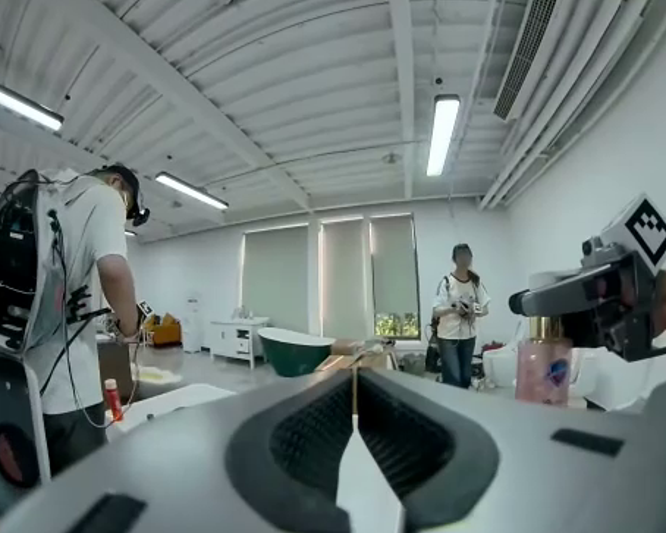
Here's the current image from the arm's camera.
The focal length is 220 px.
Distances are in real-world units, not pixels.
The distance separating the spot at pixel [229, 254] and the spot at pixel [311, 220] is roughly 1.89 m.
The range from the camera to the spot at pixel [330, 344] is 2.83 m.
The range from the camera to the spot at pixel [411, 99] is 1.39 m.
